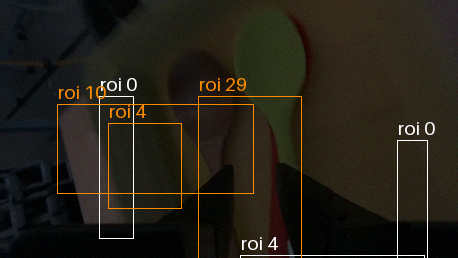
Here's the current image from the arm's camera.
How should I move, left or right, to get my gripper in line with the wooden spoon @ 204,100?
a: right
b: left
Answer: b: left
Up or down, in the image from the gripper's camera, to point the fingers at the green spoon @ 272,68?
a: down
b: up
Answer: b: up
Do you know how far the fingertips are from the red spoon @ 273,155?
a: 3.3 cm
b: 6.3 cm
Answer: b: 6.3 cm
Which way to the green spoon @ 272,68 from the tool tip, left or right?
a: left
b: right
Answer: b: right
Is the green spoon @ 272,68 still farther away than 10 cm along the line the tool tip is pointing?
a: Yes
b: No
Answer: b: No
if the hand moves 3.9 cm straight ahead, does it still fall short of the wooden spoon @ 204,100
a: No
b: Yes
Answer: b: Yes
